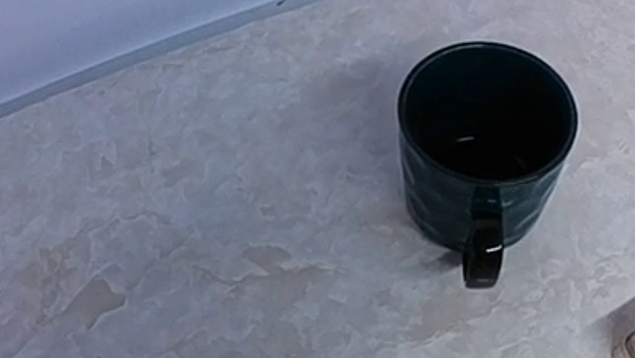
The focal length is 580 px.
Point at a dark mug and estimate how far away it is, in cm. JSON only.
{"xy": [488, 138], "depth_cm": 33.5}
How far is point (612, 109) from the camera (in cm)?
35.8
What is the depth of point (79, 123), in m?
0.421
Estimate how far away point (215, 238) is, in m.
0.348
